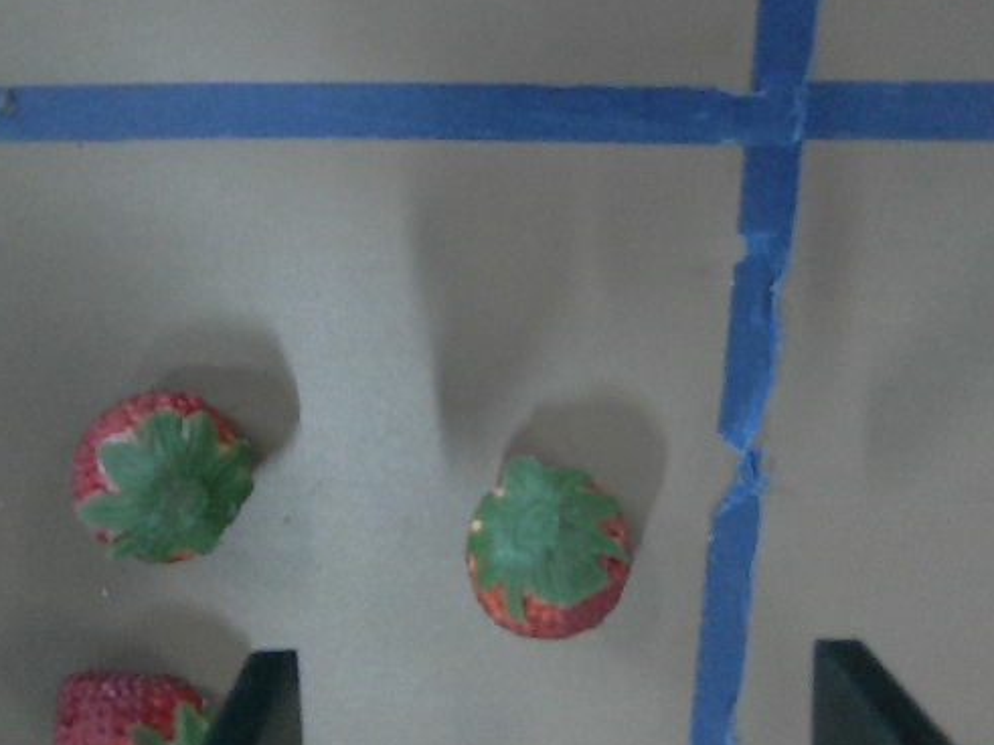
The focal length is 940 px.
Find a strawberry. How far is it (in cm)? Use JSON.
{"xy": [547, 557], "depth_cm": 16.2}
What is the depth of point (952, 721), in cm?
19.4
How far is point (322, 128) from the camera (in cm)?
16.7
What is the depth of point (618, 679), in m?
0.20
